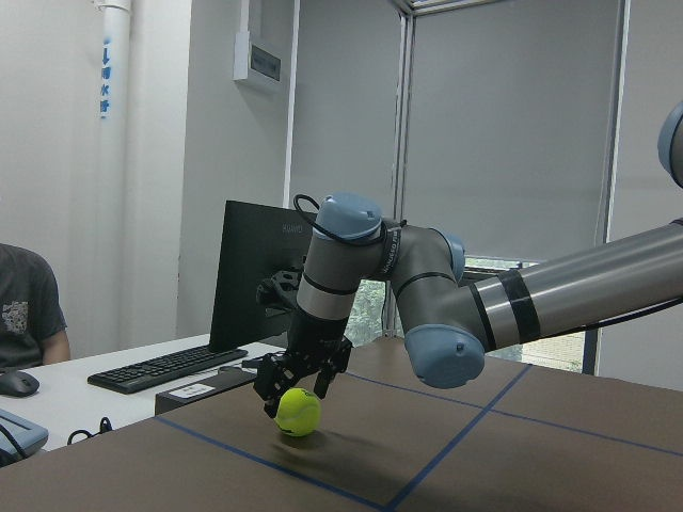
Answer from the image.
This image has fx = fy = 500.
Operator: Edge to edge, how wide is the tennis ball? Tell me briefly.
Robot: Around 6.0 cm across.
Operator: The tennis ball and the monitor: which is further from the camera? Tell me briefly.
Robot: The monitor is deeper.
